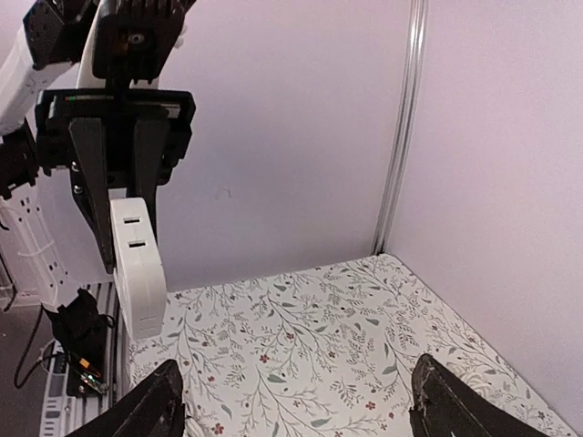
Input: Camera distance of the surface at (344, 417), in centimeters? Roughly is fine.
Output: Approximately 42 cm.
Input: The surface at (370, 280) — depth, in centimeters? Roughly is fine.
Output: Around 75 cm.
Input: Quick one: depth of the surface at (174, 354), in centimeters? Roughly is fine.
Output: The depth is 51 cm.
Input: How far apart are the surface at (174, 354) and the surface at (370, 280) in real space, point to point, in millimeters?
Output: Just about 489 mm.
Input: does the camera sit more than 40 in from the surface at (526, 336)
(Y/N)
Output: N
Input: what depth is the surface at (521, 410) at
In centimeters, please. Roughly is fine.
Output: It's roughly 39 cm from the lens.
